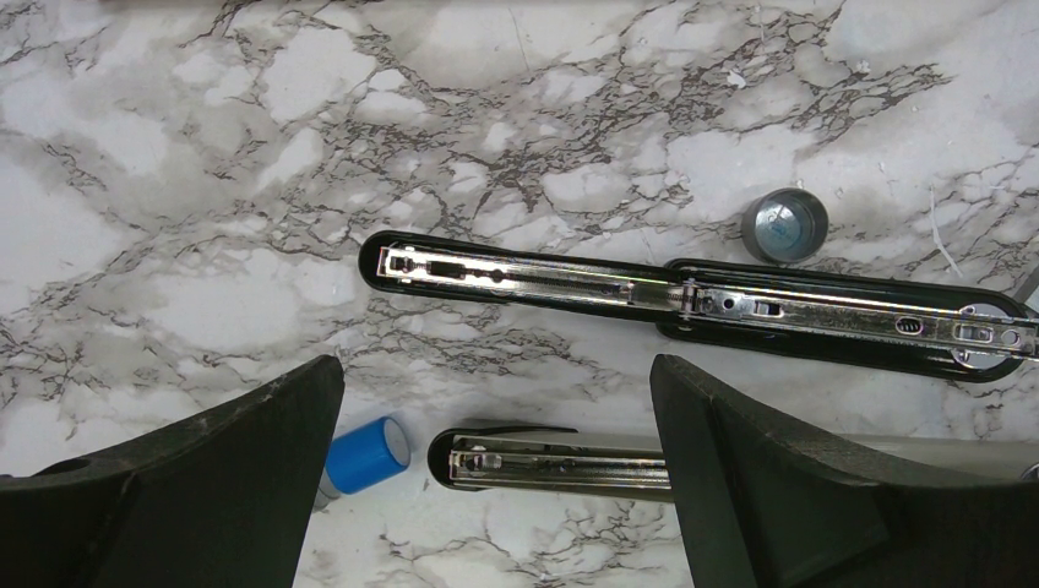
Operator: length the blue cap @ (365, 457) please
Robot: Approximately 3.7 cm.
Operator: 1.2 cm wide hole, the blue cap @ (365, 457) pass or not
(Y/N)
Robot: N
Operator: What's the straight distance from the stapler @ (553, 463) over to the grey cap @ (784, 226)?
Robot: Somewhere around 14.3 cm.
Operator: What's the range from the camera to the blue cap @ (365, 457)?
Robot: Roughly 23.8 cm from the viewpoint.
Operator: Tell me the distance between the camera and the stapler.
Robot: Looks like 22.9 cm.
